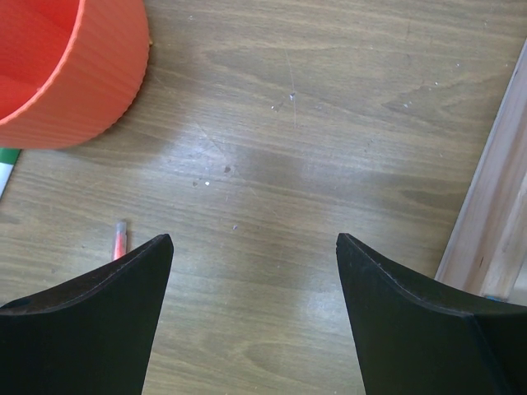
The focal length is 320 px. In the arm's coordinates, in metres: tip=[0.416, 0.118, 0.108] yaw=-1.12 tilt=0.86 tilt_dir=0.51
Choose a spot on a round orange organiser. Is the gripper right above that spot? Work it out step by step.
Round orange organiser: at (74, 55)
Where the gripper would land: (265, 224)
Offset right in the picture ≈ -0.080 m
Offset up in the picture ≈ 0.087 m
Picture right, in the arm's axes = (cos(yaw), sin(yaw)) = (cos(-1.12), sin(-1.12)) = (0.436, -0.900)
Picture up, in the arm's axes = (-sin(yaw), cos(yaw)) = (0.900, 0.436)
Move = offset right × picture right + offset up × picture up = -0.080 × (0.436, -0.900) + 0.087 × (0.900, 0.436) = (0.043, 0.110) m
New position = tip + move = (0.416, 0.118) + (0.043, 0.110) = (0.459, 0.228) m
Distance to move = √(0.043² + 0.110²) = 0.118 m
Lined up (within 0.02 m)? 0.118 ≥ 0.02, so no
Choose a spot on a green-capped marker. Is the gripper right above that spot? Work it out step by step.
Green-capped marker: at (8, 154)
Where the gripper would land: (265, 224)
Offset right in the picture ≈ -0.194 m
Offset up in the picture ≈ 0.055 m
Picture right, in the arm's axes = (cos(yaw), sin(yaw)) = (cos(-1.12), sin(-1.12)) = (0.436, -0.900)
Picture up, in the arm's axes = (-sin(yaw), cos(yaw)) = (0.900, 0.436)
Move = offset right × picture right + offset up × picture up = -0.194 × (0.436, -0.900) + 0.055 × (0.900, 0.436) = (-0.035, 0.199) m
New position = tip + move = (0.416, 0.118) + (-0.035, 0.199) = (0.381, 0.317) m
Distance to move = √((-0.035)² + 0.199²) = 0.202 m
Lined up (within 0.02 m)? 0.202 ≥ 0.02, so no
